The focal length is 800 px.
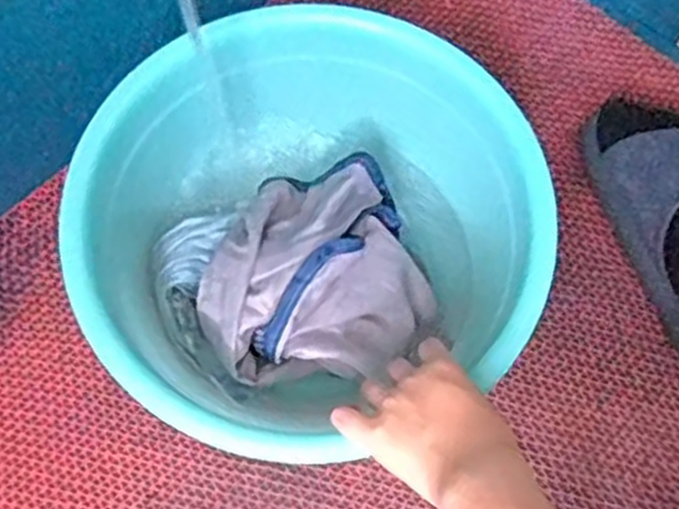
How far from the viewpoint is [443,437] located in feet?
1.45

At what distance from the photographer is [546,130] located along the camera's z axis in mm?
725

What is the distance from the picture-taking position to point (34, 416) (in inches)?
24.47

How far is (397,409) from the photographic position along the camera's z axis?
466mm

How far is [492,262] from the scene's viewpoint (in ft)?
1.95

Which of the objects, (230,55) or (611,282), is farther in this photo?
(611,282)

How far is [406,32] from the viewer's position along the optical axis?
23.28 inches

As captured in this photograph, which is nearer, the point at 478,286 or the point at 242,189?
the point at 478,286

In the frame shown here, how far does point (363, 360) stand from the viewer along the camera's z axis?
57.6 cm

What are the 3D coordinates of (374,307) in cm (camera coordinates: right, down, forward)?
(2.6, 3.9, 58.8)

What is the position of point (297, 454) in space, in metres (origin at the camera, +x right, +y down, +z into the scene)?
(-0.025, 0.121, 0.477)

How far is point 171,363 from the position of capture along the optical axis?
0.55 metres

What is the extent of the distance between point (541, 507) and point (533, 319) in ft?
0.64

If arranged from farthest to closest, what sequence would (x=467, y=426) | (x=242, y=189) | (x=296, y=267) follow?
1. (x=242, y=189)
2. (x=296, y=267)
3. (x=467, y=426)

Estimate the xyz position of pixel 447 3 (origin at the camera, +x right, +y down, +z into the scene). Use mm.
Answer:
(103, -238, 776)

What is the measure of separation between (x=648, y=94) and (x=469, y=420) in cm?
43.1

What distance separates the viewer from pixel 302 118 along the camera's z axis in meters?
0.67

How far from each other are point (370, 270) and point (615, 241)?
0.750ft

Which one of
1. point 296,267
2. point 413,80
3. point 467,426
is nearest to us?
point 467,426

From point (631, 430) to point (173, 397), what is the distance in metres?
0.36

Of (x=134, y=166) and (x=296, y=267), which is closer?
(x=296, y=267)

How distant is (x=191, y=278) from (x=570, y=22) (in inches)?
17.59

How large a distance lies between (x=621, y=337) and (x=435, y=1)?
358 mm
